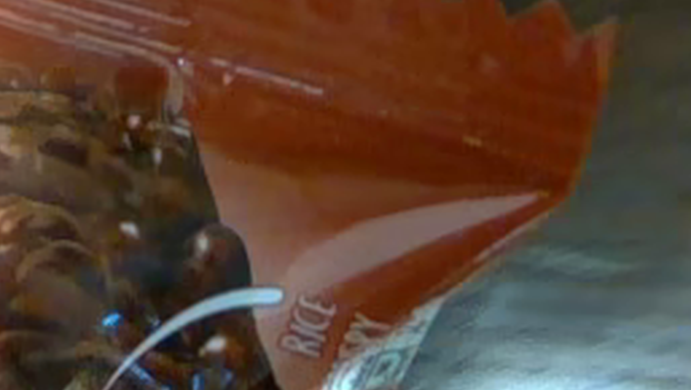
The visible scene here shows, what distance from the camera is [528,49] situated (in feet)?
0.201

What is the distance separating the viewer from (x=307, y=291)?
63 millimetres

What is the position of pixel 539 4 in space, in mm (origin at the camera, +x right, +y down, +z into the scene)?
(13, -14, 66)

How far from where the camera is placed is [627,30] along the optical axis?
0.220ft

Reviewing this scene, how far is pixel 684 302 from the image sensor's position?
8.0 cm

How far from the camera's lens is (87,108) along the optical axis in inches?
2.32

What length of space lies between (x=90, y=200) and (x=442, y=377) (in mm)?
42

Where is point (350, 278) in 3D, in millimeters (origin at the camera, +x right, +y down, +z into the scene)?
(0, 6, 63)

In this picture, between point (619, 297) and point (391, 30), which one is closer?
point (391, 30)

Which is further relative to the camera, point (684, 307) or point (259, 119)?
point (684, 307)

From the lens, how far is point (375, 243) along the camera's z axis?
0.062 meters

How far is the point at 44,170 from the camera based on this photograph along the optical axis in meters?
0.060

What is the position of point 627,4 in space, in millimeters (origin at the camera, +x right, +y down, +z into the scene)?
(19, -13, 66)

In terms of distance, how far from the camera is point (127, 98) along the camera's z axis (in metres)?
0.059

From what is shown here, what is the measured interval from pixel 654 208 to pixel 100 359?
45 mm

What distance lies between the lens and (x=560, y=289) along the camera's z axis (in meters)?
0.080

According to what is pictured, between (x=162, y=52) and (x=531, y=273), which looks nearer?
(x=162, y=52)

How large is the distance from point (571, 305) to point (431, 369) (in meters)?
0.015
